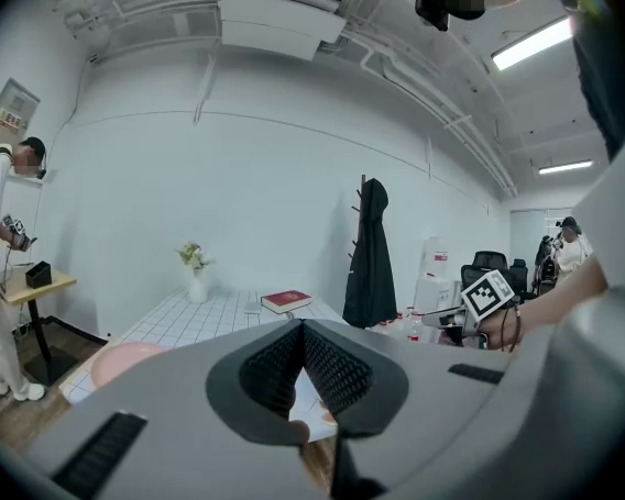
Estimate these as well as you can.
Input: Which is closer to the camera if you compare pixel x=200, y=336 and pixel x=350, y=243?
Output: Pixel x=200, y=336
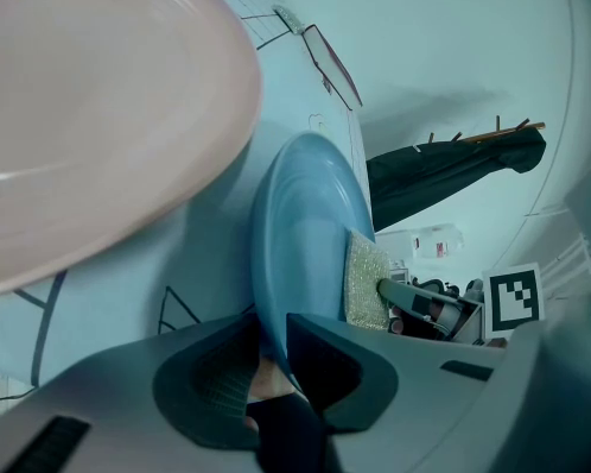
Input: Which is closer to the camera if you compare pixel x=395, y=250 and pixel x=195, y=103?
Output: Pixel x=195, y=103
